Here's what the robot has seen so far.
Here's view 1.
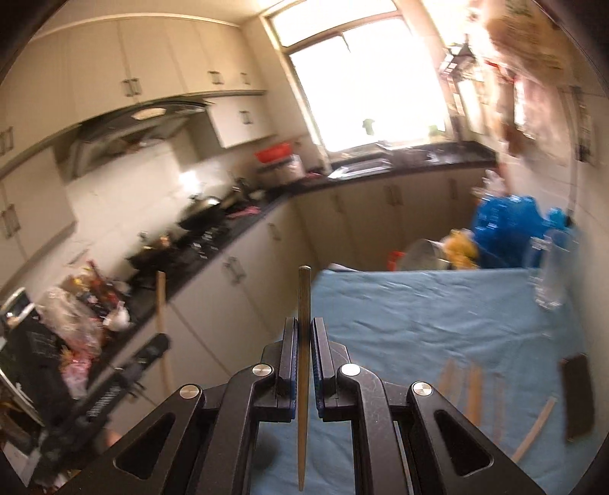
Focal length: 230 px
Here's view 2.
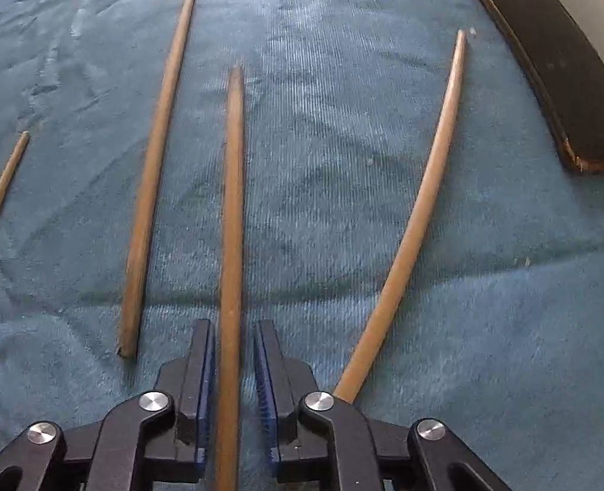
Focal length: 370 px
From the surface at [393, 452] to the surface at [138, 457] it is 0.06 meters.
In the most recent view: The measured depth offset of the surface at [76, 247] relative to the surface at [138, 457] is 0.08 meters.
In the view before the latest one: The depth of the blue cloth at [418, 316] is 0.44 meters.
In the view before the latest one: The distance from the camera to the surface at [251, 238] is 1.31 meters.
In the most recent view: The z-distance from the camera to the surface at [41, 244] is 0.14 meters.
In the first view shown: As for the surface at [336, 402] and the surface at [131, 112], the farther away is the surface at [131, 112].
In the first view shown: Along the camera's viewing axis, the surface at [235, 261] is 1.20 meters out.
